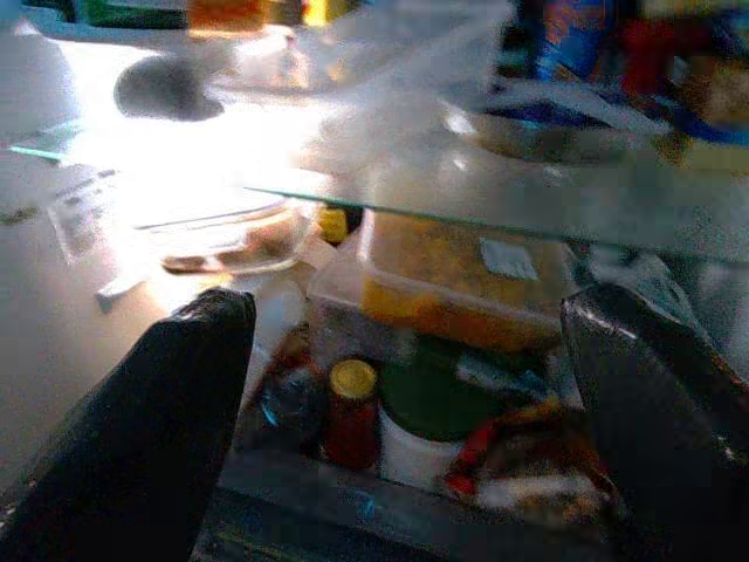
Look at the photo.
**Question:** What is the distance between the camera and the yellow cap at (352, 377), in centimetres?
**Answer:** Somewhere near 36.4 cm.

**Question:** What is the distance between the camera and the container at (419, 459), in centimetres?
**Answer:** Somewhere near 36.3 cm.

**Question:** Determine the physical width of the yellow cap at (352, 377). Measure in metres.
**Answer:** I'd say 0.035 m.

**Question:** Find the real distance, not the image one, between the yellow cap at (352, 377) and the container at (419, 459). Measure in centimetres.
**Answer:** Around 8.1 cm, point to point.

